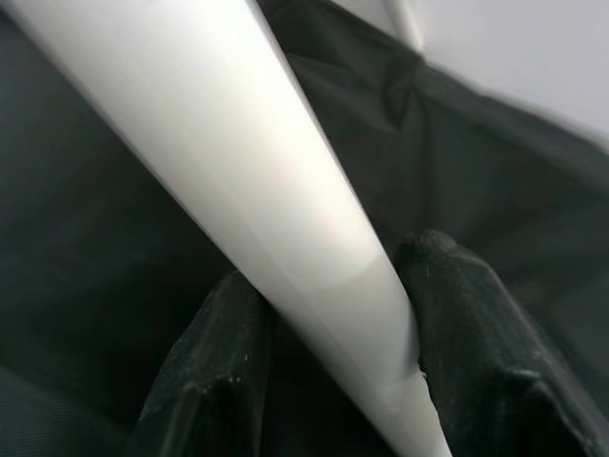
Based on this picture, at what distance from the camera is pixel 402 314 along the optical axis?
0.077m

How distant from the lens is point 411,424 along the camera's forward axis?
8.6 cm

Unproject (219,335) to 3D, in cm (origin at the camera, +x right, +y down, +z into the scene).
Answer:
(-1.4, 1.9, 6.5)

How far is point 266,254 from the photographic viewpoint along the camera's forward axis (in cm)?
6.6

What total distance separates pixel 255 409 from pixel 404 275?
0.139 feet

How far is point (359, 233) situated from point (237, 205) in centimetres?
2.3

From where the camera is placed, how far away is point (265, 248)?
6.5 cm

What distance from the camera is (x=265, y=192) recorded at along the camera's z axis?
0.061 metres

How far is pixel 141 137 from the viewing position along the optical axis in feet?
0.204

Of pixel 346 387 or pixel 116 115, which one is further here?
pixel 346 387

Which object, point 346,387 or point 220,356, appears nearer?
point 220,356

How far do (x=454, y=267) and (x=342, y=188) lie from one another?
25 millimetres

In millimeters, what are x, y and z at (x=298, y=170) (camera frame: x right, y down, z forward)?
(-1, -8, 61)

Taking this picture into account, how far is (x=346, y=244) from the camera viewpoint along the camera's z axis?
0.222 feet

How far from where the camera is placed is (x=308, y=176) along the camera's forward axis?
6.2 cm

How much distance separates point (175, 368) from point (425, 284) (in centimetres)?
4.8

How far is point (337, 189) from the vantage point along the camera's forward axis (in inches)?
2.65

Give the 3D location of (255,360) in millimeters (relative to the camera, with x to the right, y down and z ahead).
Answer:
(-9, 24, 67)

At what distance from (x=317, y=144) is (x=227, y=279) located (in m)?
0.033
